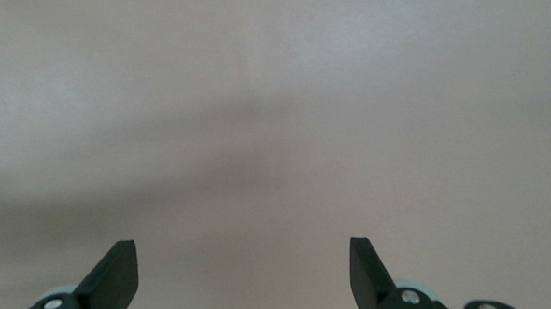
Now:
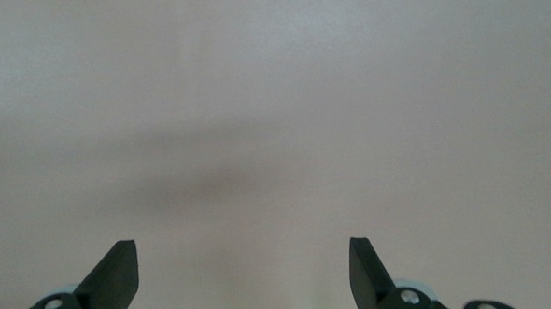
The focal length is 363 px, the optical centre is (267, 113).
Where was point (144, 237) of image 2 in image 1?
out of view
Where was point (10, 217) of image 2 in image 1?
hidden
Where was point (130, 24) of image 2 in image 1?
[200, 91]
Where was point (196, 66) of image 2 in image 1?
[275, 135]
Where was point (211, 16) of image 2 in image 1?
[290, 78]
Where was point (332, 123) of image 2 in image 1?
[435, 194]
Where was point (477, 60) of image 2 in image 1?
out of view
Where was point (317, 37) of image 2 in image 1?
[414, 96]
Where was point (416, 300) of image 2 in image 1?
on the gripper
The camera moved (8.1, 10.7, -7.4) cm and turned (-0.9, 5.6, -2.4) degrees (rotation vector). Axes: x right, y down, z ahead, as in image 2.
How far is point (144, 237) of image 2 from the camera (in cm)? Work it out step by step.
Same point in image 1: out of view, so can't triangulate
Depth by eye ≈ 67.9 cm
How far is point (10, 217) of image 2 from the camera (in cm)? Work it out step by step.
Same point in image 1: hidden, so can't triangulate
Depth by eye ≈ 67.2 cm
